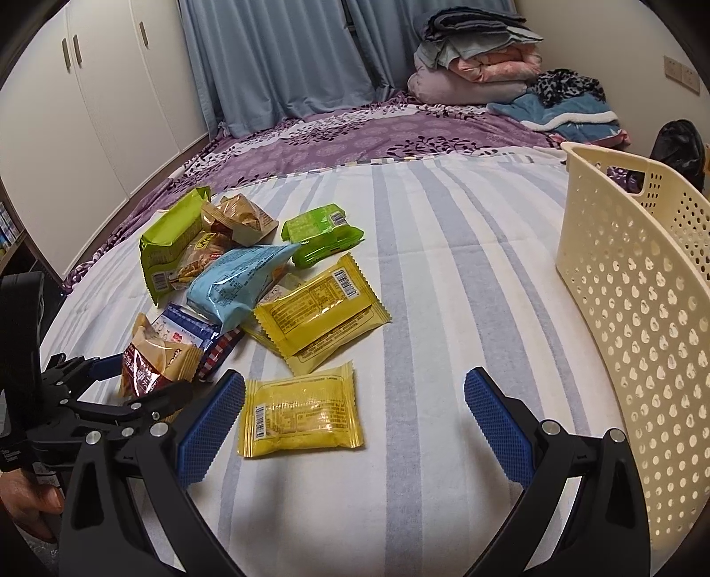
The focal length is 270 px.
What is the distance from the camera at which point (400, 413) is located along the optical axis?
14.2 cm

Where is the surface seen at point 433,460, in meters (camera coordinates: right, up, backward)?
(0.041, -0.087, -0.119)

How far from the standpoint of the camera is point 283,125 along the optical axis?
1192 mm

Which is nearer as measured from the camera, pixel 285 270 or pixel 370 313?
pixel 370 313

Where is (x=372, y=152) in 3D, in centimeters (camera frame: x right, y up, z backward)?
(4.9, 38.6, -68.3)

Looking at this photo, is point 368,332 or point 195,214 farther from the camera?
point 195,214

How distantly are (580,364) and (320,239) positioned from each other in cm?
23.6

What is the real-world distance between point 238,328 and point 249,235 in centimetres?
9.1

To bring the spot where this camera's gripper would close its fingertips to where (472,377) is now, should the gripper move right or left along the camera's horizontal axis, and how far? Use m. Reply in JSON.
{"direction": "right", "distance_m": 0.049}

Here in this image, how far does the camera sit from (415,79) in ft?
3.44

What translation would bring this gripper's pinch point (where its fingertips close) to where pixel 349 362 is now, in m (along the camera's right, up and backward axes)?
(-0.004, -0.006, -0.036)

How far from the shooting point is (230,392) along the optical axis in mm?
97

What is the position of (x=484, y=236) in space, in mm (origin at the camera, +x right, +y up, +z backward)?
(122, 52, -232)

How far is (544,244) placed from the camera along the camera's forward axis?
20.9cm

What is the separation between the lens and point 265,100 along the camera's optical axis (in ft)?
3.73

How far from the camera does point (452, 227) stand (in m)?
0.25

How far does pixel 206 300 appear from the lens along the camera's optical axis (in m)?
0.18

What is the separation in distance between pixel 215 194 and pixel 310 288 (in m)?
0.74

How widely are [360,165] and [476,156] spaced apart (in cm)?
29.8

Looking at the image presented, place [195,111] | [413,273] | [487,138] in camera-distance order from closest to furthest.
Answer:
[413,273], [487,138], [195,111]

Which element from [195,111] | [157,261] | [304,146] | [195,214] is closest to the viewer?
[157,261]

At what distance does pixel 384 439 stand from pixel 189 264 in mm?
241

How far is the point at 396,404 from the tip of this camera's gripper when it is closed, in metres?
0.04

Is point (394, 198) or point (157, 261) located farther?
point (394, 198)

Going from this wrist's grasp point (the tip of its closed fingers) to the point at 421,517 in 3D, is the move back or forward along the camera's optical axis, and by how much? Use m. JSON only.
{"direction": "back", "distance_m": 0.032}

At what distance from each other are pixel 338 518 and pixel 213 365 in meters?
0.14

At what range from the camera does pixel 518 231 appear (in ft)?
0.75
